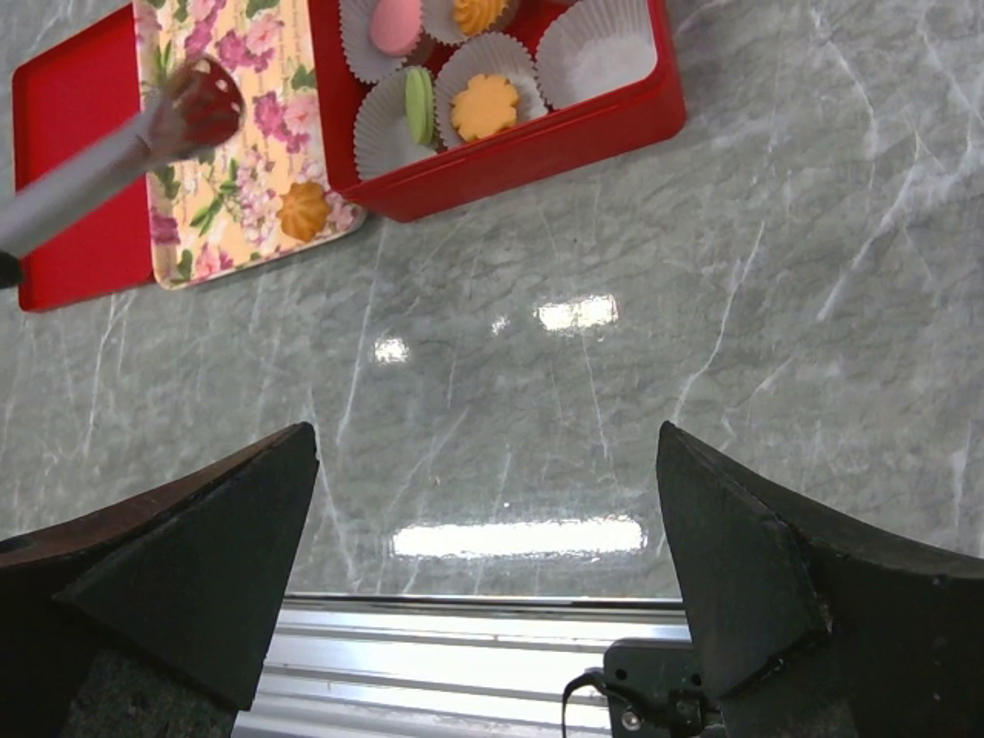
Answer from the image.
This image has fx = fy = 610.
Q1. Is rightward gripper motion going to take it away from the small round green cookie? Return JSON.
A1. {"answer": true}

Q2. Compared to the small round green cookie, is the cream floral tray at (254, 203) more to the left or to the right in this photo? Return JSON.
A2. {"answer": "left"}

Q3. On the screen, to get to the small round green cookie, which vertical direction does the cream floral tray at (254, 203) need to take? Return JSON.
A3. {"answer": "up"}

